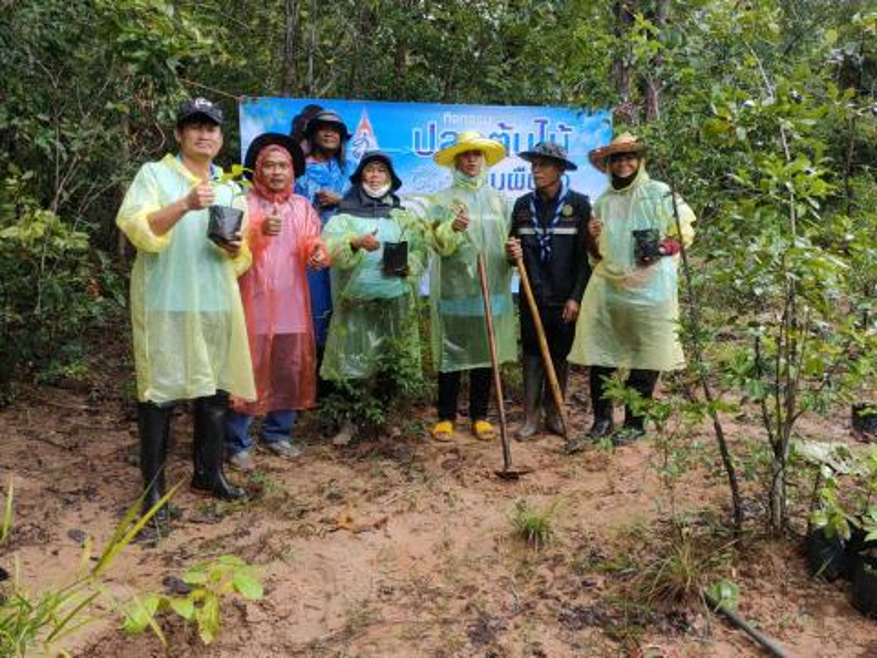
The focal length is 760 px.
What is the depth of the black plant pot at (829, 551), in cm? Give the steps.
Opposite edges: (823, 528), (823, 578)
Real span ≈ 18.8 cm
Apparent span = 578 - 528 = 50 px
Depth = focal length × real span / apparent span = 760 × 18.8 / 50 = 285.8 cm
